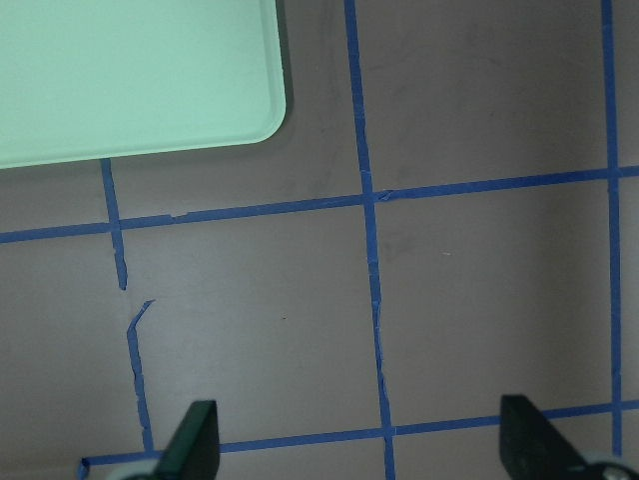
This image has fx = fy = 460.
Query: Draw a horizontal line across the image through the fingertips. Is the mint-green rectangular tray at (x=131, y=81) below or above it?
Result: above
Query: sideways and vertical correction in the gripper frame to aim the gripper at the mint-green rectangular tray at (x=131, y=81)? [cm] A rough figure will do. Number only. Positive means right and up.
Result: -19, 18
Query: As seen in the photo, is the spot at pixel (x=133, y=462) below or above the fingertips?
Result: below
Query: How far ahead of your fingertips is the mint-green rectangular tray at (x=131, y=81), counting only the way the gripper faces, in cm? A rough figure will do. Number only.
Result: 28
